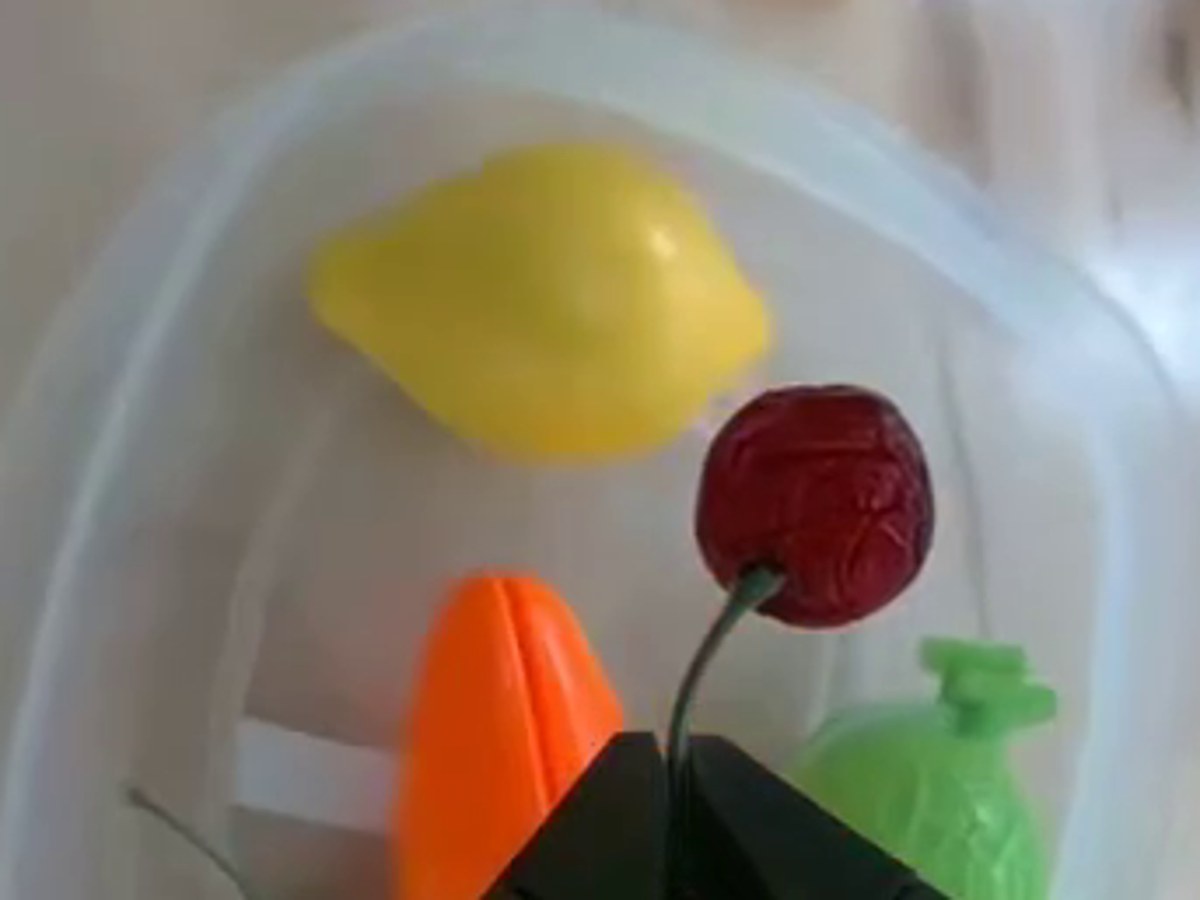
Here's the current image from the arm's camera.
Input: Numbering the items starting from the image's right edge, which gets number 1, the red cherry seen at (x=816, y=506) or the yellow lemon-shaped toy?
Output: the red cherry
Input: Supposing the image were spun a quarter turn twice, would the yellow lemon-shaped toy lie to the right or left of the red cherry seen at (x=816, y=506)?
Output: right
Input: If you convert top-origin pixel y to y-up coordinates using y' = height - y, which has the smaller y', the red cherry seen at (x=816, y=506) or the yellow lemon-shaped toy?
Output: the red cherry
